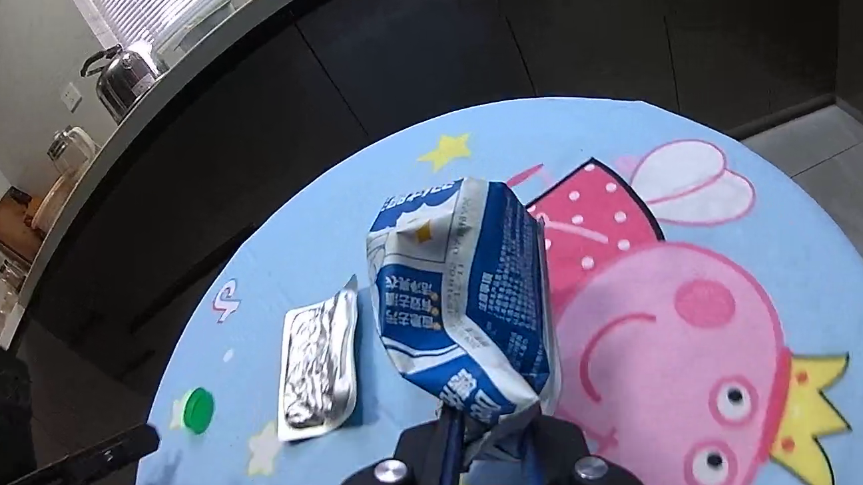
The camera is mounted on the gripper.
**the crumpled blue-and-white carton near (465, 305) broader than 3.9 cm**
Yes

